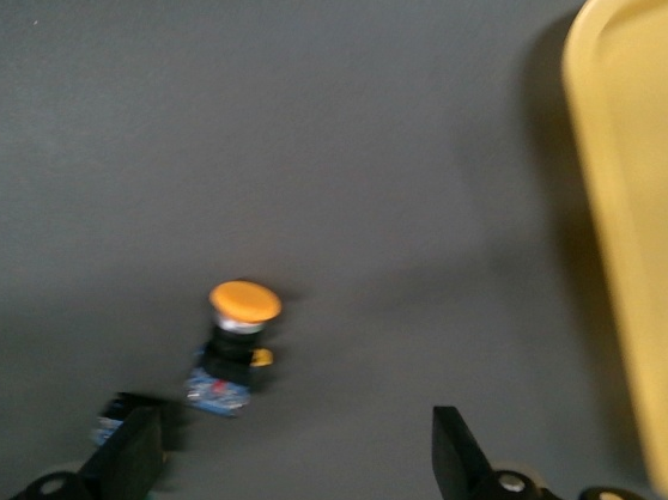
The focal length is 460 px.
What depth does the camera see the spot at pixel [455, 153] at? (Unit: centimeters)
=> 27.5 cm
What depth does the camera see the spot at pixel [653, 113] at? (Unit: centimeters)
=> 27.2 cm
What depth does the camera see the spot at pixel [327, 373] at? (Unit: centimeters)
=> 31.0 cm
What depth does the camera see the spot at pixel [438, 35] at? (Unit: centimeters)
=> 25.8 cm
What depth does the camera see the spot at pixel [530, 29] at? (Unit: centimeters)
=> 25.9 cm
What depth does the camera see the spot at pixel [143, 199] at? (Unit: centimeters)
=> 27.3 cm
